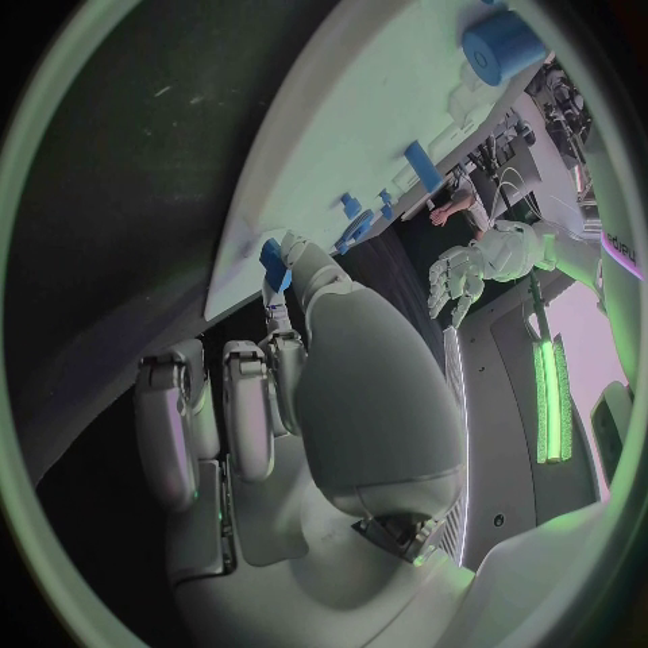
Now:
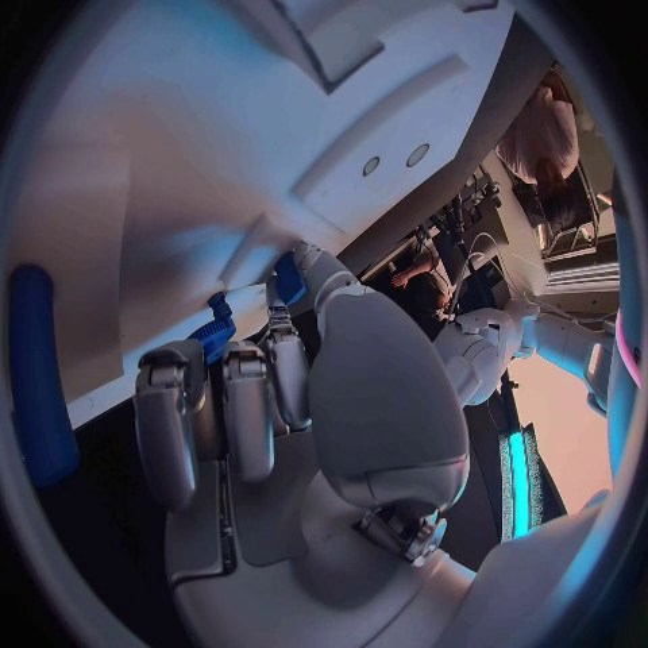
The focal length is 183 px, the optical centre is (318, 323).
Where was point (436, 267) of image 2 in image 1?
[474, 204]
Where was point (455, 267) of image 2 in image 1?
[492, 202]
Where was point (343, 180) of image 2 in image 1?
[442, 144]
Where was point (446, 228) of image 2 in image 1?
[482, 164]
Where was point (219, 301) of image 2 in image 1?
[383, 195]
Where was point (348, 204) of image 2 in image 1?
[438, 152]
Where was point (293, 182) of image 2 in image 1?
[427, 144]
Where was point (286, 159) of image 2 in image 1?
[430, 137]
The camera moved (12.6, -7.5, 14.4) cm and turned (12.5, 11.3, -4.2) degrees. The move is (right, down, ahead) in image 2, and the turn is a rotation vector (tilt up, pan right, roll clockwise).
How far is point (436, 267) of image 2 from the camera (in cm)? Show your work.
Same point in image 1: (474, 204)
Lens distortion: too large to triangulate
Estimated depth ≈ 151.0 cm
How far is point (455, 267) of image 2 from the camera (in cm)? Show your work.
Same point in image 1: (492, 202)
Lens distortion: too large to triangulate
Estimated depth ≈ 105.8 cm
